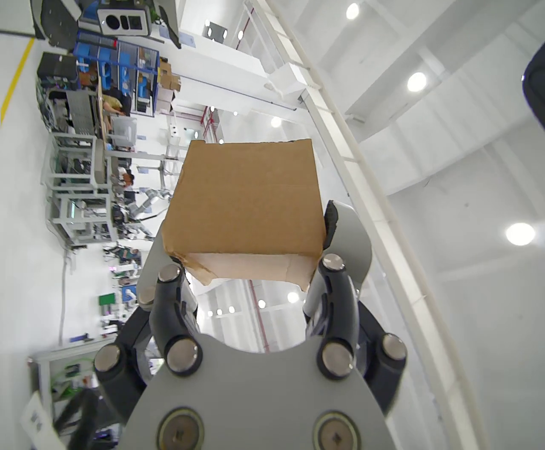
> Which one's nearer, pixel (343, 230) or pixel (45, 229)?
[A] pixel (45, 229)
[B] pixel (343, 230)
[B] pixel (343, 230)
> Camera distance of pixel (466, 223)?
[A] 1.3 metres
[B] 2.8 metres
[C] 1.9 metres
[B] 2.8 metres
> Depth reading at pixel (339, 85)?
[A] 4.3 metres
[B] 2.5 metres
[A] 4.3 metres
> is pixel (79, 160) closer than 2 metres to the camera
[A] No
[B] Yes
[A] No
